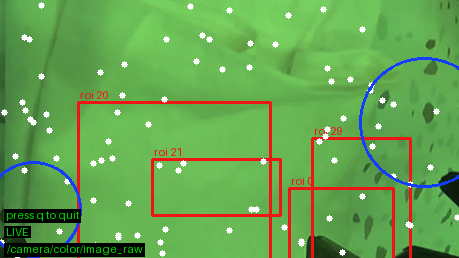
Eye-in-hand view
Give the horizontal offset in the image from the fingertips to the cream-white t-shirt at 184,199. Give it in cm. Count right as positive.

0.5

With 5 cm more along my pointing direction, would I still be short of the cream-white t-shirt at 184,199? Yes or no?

Yes

